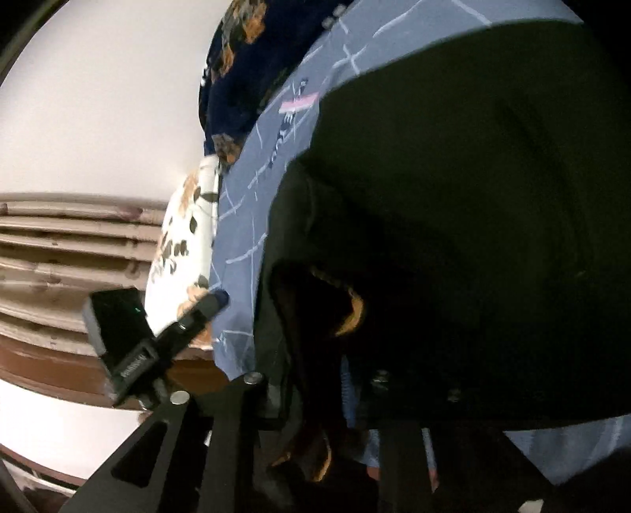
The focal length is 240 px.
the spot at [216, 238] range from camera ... 22 in
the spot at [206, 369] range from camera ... 39 in
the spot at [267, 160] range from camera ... 14 in
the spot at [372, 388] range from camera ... 3 in
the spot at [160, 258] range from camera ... 29 in
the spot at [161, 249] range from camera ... 30 in
